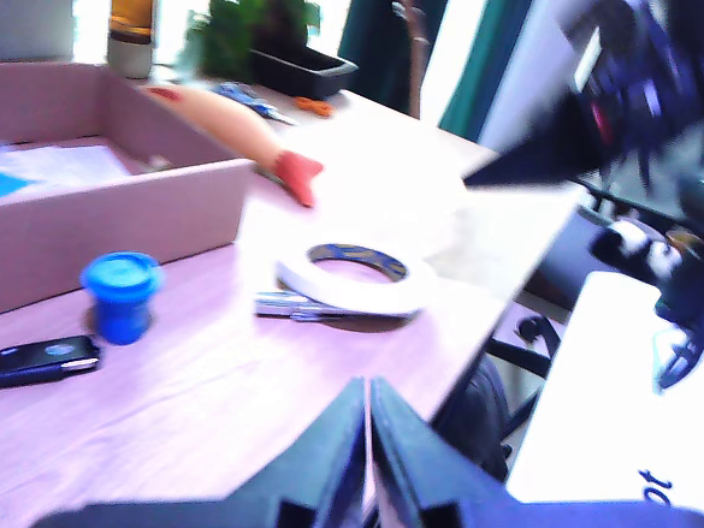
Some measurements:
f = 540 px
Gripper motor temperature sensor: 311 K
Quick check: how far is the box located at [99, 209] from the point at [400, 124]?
561 millimeters.
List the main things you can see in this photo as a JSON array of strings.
["table", "open box", "roll of white tape", "silver pen-like object", "small blue container", "black key fob", "fish-shaped object", "potted plant", "gripper fingers"]
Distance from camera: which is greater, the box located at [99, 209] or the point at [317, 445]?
The box located at [99, 209].
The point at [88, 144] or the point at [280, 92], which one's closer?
The point at [88, 144].
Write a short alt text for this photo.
A gripper reaches over a cluttered table holding an open box, a roll of tape and other small items.
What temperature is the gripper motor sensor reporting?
311 K
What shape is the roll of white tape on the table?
A round ring
